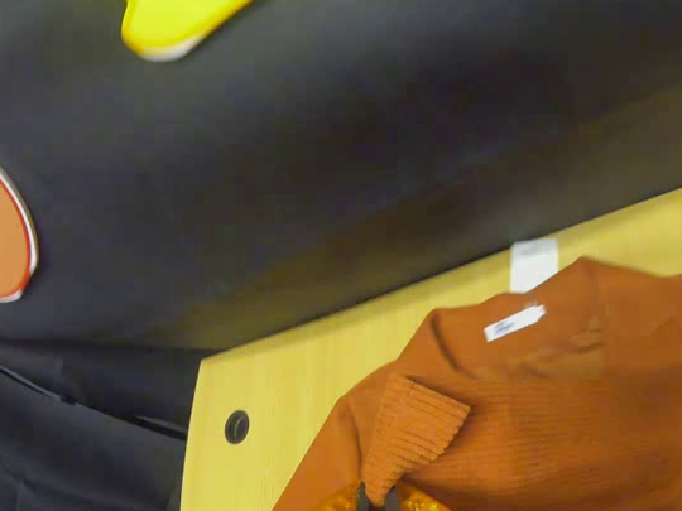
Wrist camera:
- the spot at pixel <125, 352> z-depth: 607 mm
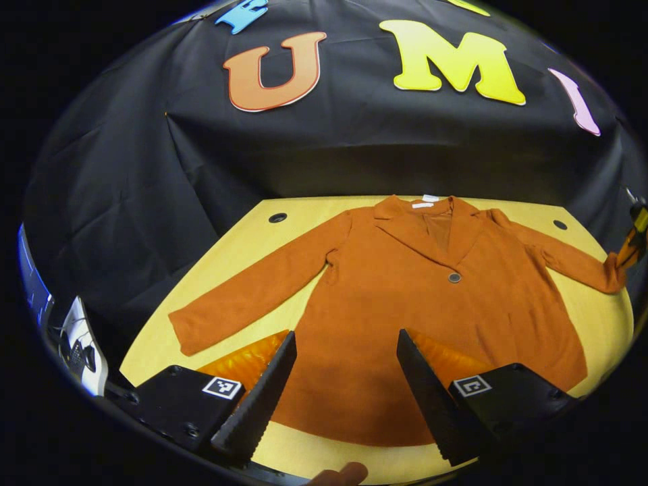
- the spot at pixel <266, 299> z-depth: 347 mm
